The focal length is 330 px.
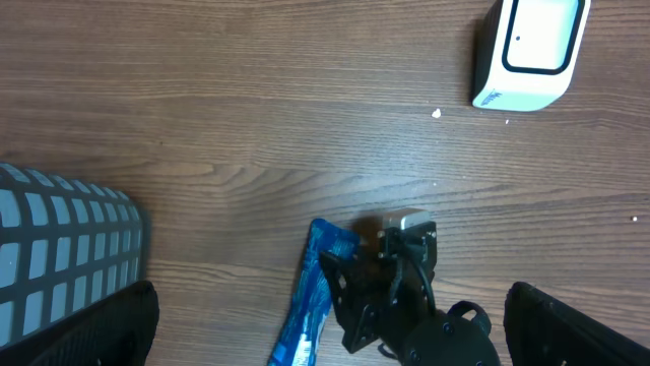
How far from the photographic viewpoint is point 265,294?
40.6 cm

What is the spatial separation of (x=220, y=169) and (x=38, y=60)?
0.942ft

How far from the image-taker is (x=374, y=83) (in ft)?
1.38

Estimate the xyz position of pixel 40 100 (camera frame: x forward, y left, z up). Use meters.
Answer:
(0.428, 0.376, 0.111)

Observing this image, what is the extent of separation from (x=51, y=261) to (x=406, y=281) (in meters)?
0.28

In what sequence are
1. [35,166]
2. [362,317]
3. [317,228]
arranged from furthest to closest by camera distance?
1. [35,166]
2. [317,228]
3. [362,317]

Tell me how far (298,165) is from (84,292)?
0.25 m

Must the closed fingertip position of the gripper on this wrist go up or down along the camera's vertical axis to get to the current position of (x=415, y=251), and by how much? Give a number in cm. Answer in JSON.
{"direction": "down", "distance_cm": 2.4}

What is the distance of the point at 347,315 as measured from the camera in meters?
0.31

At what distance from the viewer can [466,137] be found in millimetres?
413

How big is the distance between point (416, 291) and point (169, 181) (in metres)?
0.32

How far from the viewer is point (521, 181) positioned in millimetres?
408

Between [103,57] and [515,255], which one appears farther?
[103,57]

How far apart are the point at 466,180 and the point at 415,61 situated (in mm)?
164

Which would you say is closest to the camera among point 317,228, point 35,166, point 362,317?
point 362,317

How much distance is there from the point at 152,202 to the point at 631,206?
1.961 ft

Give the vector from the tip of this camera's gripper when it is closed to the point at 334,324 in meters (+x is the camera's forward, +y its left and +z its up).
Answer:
(0.307, -0.010, -0.137)

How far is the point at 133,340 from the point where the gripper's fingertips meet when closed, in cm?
4.9

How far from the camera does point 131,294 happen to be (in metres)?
0.08

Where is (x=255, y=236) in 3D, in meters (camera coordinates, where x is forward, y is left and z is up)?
(0.411, 0.089, -0.064)

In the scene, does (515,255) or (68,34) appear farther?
(68,34)

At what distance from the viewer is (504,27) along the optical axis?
342 millimetres

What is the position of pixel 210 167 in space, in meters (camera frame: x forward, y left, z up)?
(0.417, 0.147, 0.022)

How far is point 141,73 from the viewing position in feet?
1.40

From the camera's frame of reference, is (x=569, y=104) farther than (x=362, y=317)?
Yes

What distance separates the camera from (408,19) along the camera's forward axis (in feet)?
1.39

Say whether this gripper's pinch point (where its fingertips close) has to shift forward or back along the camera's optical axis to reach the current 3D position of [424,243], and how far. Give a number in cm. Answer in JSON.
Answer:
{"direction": "forward", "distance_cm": 19.5}
